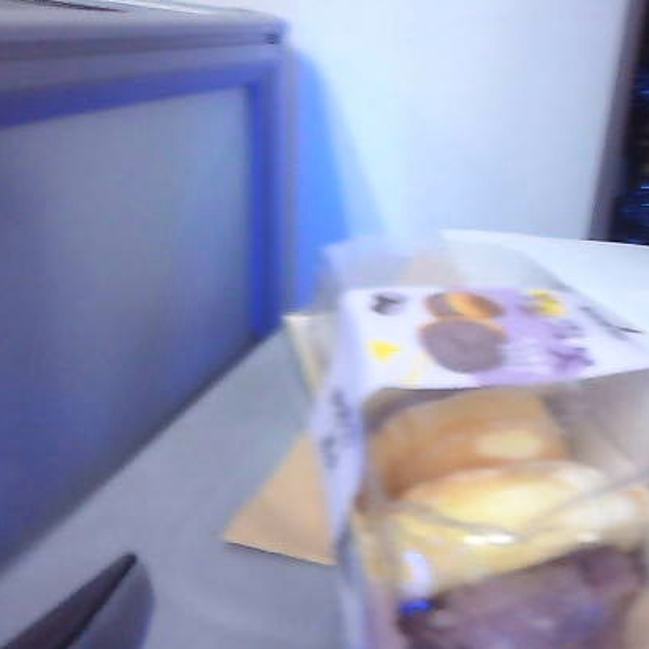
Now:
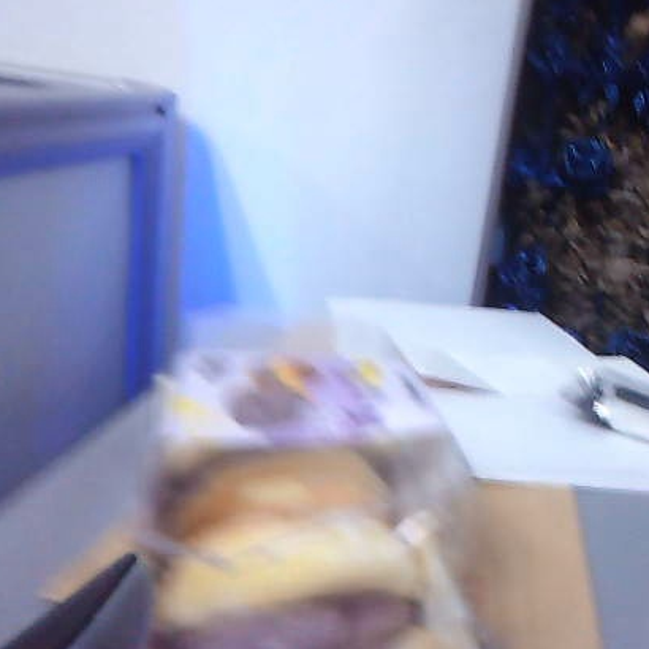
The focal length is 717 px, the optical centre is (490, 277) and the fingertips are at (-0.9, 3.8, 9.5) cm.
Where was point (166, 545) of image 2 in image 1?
[381, 502]
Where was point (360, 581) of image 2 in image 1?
[602, 540]
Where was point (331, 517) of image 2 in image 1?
[556, 468]
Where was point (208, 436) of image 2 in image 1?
[408, 378]
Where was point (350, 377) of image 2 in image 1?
[539, 310]
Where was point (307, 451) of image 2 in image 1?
[518, 396]
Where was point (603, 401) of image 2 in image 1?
out of view
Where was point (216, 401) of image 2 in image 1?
[407, 341]
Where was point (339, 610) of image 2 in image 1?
[581, 573]
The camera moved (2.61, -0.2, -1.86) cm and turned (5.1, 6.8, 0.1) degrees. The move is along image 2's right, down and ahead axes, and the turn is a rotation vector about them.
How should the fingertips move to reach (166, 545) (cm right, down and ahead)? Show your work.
Match in image 1: (381, 502)
Lens distortion: small
With the camera's turn undone = (381, 502) rotated by (-5.1, -6.8, -0.1) degrees = (287, 582)
Parallax in x = 287 - 166 = 121 px
Pixels from centre = 287 - 490 = -203 px
Depth = (focal length * move right - pixels from centre * move ahead) / parallax = (717 * 2.61 - (-203) * (-1.86)) / 121 = (1871.37 - 377.58) / 121 = 1493.79 / 121 = 12.3 cm
Right of the camera = (x - centre x) * depth / focal length = (166 - 490) * 12.3 / 717 = -5.6 cm
Down from the camera = (y - centre y) * depth / focal length = (545 - 277) * 12.3 / 717 = 4.6 cm
From the fingertips = (right, down, depth) - fingertips = (-5.6, 4.6, 12.3) - (-0.9, 3.8, 9.5) = (-4.7, 0.8, 2.8) cm
Would closing now pinch that exact spot? no
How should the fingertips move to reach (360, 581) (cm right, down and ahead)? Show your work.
Match in image 1: (602, 540)
Lens distortion: small
With the camera's turn undone = (602, 540) rotated by (-5.1, -6.8, -0.1) degrees = (519, 611)
Parallax in x = 519 - 360 = 159 px
Pixels from centre = 519 - 490 = 29 px
Depth = (focal length * move right - pixels from centre * move ahead) / parallax = (717 * 2.61 - 29 * (-1.86)) / 159 = (1871.37 - (-53.94)) / 159 = 1925.31 / 159 = 12.1 cm
Right of the camera = (x - centre x) * depth / focal length = (360 - 490) * 12.1 / 717 = -2.2 cm
Down from the camera = (y - centre y) * depth / focal length = (581 - 277) * 12.1 / 717 = 5.1 cm
From the fingertips = (right, down, depth) - fingertips = (-2.2, 5.1, 12.1) - (-0.9, 3.8, 9.5) = (-1.3, 1.3, 2.6) cm
Would closing now pinch that exact spot? no
